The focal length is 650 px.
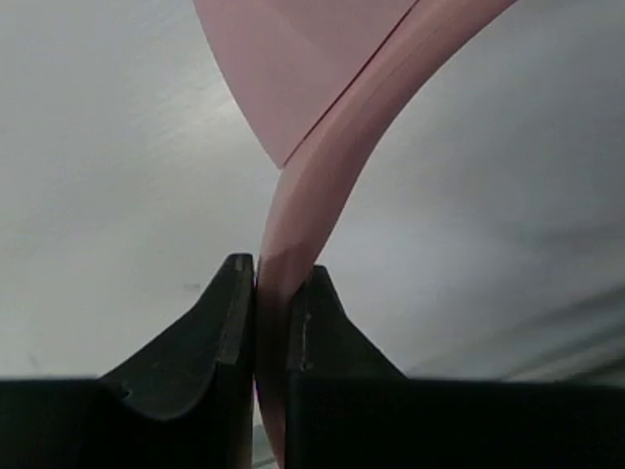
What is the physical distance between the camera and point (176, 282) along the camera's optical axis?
1.088 feet

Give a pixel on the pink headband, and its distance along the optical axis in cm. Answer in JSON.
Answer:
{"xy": [346, 138], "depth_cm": 11.4}

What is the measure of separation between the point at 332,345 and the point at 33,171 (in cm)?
28.6

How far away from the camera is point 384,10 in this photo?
11.3cm

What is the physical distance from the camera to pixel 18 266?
35.4cm

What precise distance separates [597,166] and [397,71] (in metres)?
0.18

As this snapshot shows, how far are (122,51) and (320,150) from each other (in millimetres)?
215

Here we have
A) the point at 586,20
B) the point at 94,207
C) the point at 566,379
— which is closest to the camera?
the point at 586,20

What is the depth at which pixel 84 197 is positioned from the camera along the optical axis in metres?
0.33

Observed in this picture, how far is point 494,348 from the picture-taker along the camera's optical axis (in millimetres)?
300

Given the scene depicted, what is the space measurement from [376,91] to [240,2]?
0.03 m

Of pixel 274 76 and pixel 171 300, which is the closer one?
pixel 274 76

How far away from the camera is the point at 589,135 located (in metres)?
0.26

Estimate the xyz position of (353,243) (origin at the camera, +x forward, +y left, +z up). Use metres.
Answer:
(0.300, -0.019, -0.004)

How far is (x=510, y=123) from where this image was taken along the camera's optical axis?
265 millimetres

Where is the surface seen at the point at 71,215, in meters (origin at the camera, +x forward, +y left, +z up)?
(0.334, 0.126, 0.010)

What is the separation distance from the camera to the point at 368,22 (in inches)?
4.45

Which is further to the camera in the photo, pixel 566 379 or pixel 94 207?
pixel 94 207
